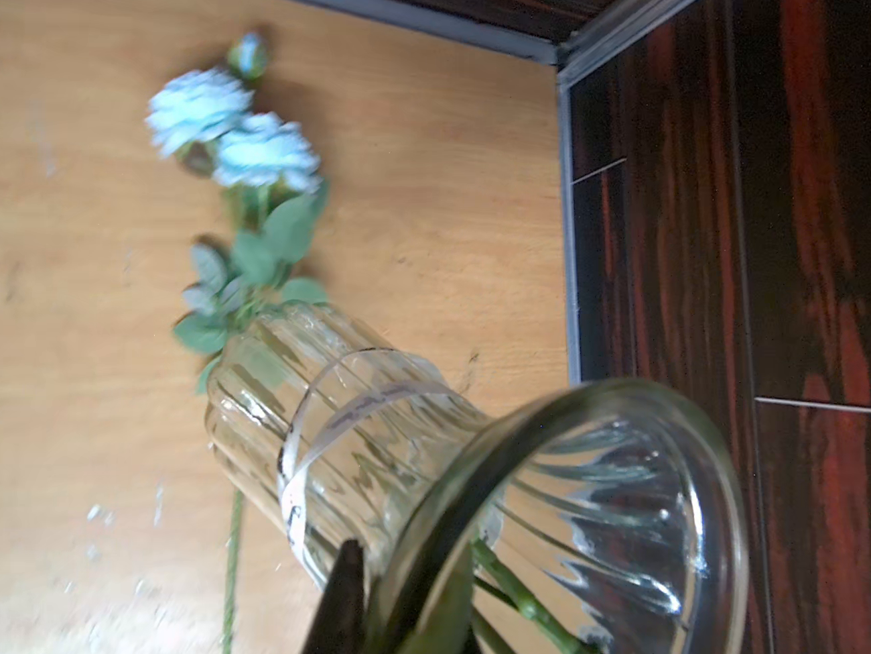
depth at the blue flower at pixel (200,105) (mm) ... 313
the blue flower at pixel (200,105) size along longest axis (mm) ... 72
